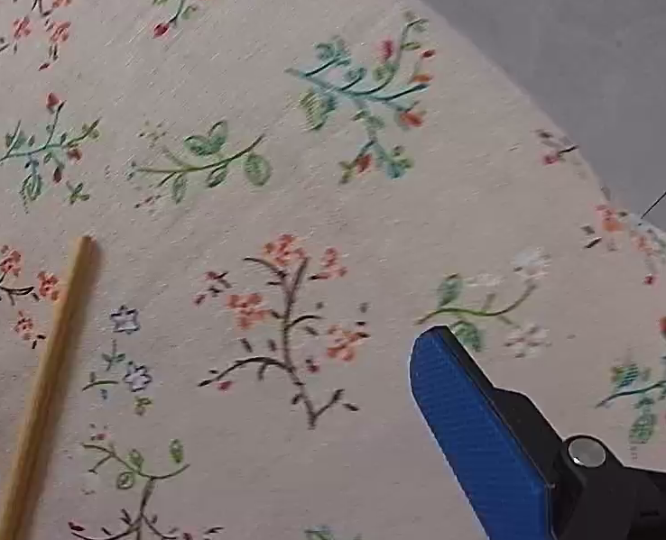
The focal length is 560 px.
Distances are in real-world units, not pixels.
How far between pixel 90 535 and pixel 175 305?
0.298 feet

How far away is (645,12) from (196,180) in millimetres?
457

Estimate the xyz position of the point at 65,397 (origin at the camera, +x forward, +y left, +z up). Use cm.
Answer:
(16.9, 8.7, -4.6)

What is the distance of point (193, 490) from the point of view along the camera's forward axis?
0.165 meters

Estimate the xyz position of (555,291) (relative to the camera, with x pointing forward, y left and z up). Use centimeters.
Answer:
(15.7, -6.7, -0.8)

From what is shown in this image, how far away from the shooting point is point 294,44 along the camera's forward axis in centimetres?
16.6

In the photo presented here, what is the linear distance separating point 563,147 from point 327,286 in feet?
0.283

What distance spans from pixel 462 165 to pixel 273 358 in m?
0.079

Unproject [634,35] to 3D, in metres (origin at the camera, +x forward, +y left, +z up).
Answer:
(0.411, -0.282, 0.186)

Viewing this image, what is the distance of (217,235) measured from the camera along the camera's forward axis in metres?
0.166

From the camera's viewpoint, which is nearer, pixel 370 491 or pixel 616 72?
pixel 370 491

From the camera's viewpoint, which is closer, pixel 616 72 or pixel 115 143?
pixel 115 143

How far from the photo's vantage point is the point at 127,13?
0.171 m

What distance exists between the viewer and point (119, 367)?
0.168m

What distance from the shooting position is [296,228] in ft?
0.539

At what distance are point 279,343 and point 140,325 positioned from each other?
0.146ft

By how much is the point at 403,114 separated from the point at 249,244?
0.199 ft

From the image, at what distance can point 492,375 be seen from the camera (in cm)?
15.8

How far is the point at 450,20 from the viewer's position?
42.6 centimetres

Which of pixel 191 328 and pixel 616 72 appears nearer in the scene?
pixel 191 328

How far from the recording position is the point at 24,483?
0.557 feet
